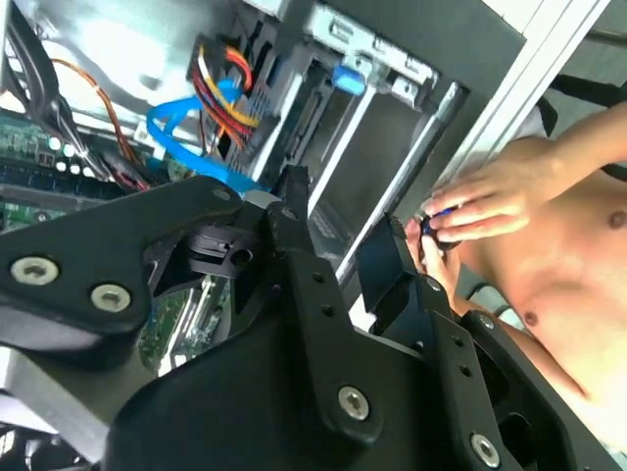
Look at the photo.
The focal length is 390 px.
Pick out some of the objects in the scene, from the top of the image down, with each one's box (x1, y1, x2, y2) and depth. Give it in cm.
open metal computer case: [2, 0, 524, 370]; 28.9 cm
black cable bundle: [2, 2, 111, 180]; 18.8 cm
multicolored wire bundle: [191, 44, 259, 148]; 16.9 cm
blue flat cable: [147, 79, 260, 193]; 21.4 cm
green circuit board: [0, 114, 63, 167]; 27.8 cm
green circuit board: [0, 202, 65, 232]; 30.9 cm
green circuit board: [139, 290, 188, 372]; 39.0 cm

